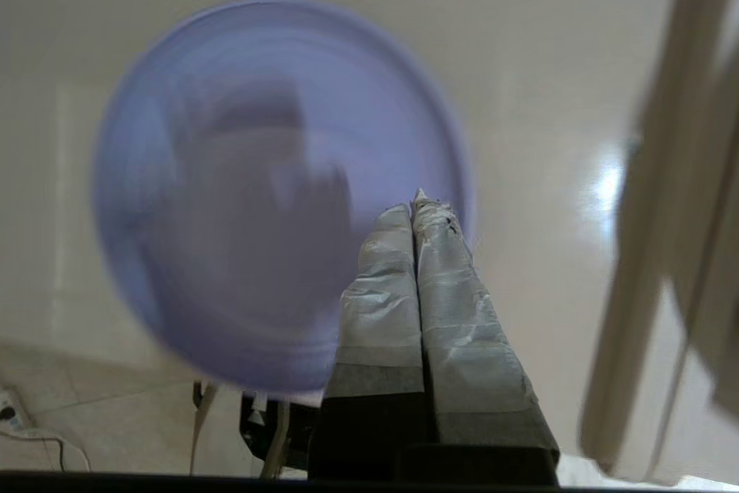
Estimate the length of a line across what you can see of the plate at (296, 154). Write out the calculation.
Actual size ≈ 19.9 cm
Edges: (143, 322), (397, 45)
Size in the image = sqrt((397 - 143)^2 + (322 - 45)^2) = 376 px
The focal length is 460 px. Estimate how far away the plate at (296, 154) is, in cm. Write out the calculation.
Distance from the camera = focal length * actual size / size in the image = 460 * 19.9 / 376 = 24.3 cm
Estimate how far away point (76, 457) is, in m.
1.352
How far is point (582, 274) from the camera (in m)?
0.229
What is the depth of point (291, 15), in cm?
21.8
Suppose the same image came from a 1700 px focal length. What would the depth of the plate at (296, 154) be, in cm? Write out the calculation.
Distance from the camera = focal length * actual size / size in the image = 1700 * 19.9 / 376 = 90.0 cm
